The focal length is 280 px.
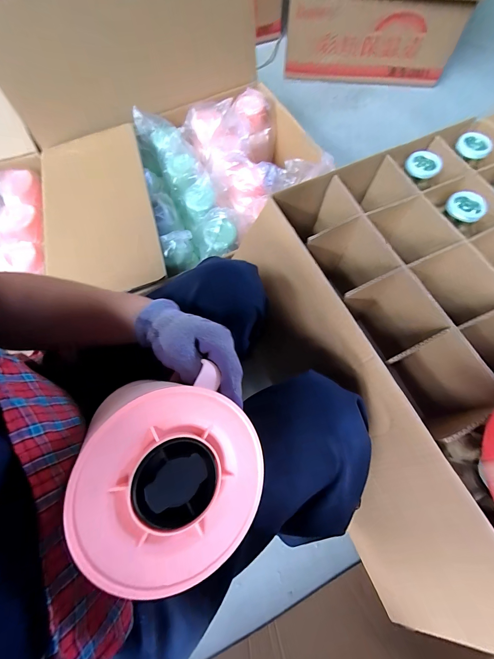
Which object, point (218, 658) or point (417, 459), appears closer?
point (417, 459)

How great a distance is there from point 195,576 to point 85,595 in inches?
2.78

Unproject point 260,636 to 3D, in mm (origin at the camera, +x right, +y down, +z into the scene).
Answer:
(27, 618, 565)

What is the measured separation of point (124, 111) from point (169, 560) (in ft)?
2.873

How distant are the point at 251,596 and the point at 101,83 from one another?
1182 mm

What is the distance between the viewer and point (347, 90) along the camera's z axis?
3.589 feet

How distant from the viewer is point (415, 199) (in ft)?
1.599

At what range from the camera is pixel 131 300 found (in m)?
0.324

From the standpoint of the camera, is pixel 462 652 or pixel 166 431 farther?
pixel 462 652

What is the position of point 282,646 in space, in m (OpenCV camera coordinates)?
(0.067, 0.597, 0.530)

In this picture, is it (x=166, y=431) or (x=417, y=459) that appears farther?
(x=417, y=459)

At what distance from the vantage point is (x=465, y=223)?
478 mm

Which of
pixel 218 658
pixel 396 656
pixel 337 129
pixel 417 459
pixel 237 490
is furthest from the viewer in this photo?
pixel 337 129

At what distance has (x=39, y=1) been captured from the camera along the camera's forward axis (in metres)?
0.455

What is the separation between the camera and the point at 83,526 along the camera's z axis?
16.2 centimetres

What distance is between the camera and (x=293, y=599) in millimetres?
596

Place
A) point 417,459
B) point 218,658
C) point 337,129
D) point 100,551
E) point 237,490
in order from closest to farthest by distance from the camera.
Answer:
1. point 100,551
2. point 237,490
3. point 417,459
4. point 218,658
5. point 337,129

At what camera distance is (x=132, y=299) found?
324 millimetres

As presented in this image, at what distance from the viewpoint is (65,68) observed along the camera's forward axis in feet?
1.846

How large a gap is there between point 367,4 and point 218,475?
145.1cm

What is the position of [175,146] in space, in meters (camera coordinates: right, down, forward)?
(-0.173, -0.441, 0.669)

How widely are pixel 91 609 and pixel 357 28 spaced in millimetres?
1552

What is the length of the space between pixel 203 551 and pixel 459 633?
396 millimetres
